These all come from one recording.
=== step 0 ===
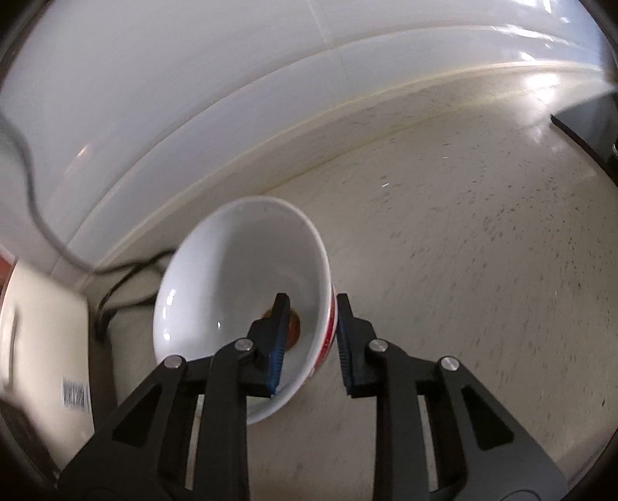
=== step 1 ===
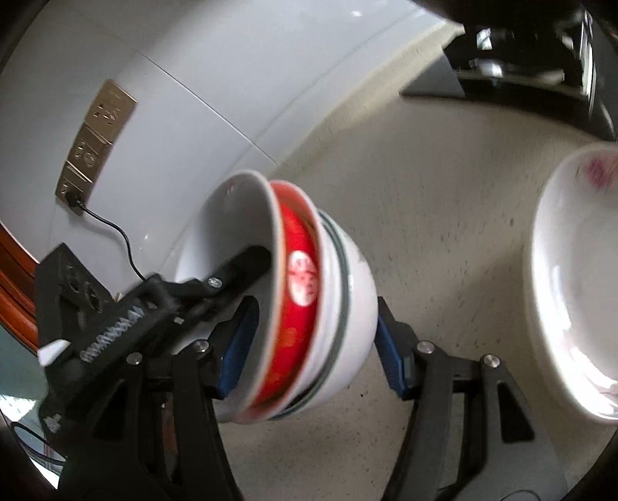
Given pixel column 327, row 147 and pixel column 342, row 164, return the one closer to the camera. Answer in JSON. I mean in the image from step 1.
{"value": "pixel column 342, row 164"}
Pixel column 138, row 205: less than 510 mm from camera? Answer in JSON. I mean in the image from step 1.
{"value": true}
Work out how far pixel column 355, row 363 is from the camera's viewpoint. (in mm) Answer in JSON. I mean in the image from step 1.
{"value_mm": 80}
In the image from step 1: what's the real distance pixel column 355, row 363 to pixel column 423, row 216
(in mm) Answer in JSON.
{"value_mm": 136}
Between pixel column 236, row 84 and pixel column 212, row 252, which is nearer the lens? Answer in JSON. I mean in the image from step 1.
{"value": "pixel column 212, row 252"}
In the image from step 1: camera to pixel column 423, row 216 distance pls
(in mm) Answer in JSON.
{"value_mm": 174}
